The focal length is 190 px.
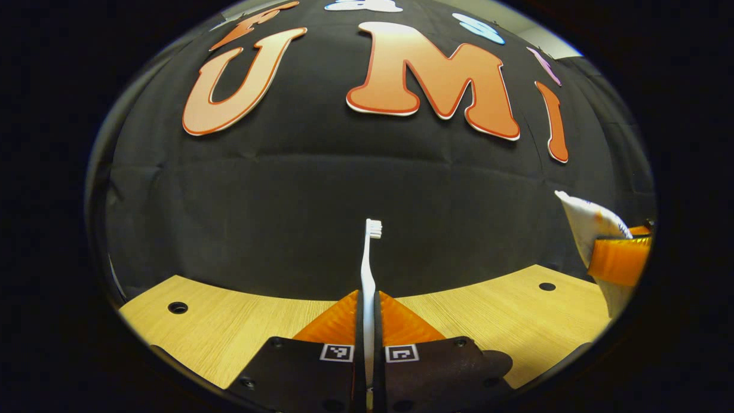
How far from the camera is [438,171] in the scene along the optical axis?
314mm

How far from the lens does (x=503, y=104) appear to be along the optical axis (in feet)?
0.898

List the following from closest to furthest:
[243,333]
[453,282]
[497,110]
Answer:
[243,333], [497,110], [453,282]

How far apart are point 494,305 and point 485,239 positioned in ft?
0.591

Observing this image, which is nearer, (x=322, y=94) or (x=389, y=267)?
(x=322, y=94)

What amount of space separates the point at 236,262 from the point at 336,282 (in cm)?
21.9

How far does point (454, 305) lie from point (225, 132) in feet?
2.015

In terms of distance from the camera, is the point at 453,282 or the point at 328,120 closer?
the point at 328,120

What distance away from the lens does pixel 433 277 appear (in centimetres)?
36.9

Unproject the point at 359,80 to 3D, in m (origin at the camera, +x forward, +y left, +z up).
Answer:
(0.259, 0.012, 0.244)

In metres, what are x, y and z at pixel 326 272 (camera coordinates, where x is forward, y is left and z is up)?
(0.337, 0.077, -0.142)

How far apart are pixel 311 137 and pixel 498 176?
37.4 cm

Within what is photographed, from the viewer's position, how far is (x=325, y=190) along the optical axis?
304mm

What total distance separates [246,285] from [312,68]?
0.518 metres

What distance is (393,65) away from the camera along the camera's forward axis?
0.251 m

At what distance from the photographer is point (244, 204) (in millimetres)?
295

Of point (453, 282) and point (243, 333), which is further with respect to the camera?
point (453, 282)

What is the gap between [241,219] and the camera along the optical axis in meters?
0.300

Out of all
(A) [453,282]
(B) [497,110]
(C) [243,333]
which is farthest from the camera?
(A) [453,282]

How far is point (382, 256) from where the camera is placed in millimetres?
341

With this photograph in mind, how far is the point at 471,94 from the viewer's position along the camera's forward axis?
0.271 meters

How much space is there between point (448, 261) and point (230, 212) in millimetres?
451

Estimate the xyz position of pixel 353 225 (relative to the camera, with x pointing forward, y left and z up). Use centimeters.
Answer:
(32.2, 2.2, -3.7)
